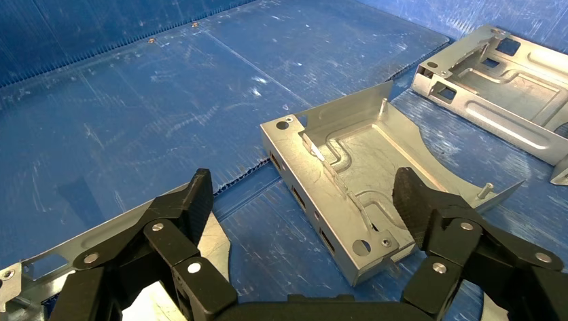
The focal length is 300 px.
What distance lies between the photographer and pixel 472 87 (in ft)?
0.823

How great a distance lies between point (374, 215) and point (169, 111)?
0.593 feet

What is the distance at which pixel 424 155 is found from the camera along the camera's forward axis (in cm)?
20.4

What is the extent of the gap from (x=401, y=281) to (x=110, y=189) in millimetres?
186

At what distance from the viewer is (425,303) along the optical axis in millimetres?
70

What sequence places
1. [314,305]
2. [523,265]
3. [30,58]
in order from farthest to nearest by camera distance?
[30,58] → [523,265] → [314,305]

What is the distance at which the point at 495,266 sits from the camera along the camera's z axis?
0.097 metres

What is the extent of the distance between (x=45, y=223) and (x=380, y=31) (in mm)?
346

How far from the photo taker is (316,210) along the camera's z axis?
0.151 meters

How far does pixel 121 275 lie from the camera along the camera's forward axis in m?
0.095

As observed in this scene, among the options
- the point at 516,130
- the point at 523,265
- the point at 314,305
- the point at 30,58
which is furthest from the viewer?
the point at 30,58

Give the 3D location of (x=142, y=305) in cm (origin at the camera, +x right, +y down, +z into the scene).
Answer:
(-7.0, 7.1, 14.4)

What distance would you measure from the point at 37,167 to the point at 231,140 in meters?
0.139

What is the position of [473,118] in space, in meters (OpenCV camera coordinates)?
(0.142, -0.032, 0.219)

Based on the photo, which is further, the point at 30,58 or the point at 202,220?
the point at 30,58

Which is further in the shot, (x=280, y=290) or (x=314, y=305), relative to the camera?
(x=280, y=290)

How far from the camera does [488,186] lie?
0.574 ft

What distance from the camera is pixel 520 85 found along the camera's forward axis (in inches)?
9.96

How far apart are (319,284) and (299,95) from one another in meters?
0.158

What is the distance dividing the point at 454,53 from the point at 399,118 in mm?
81

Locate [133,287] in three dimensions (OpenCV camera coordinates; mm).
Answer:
(-52, 44, 101)

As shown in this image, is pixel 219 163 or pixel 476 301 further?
pixel 219 163

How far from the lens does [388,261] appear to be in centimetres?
14.2
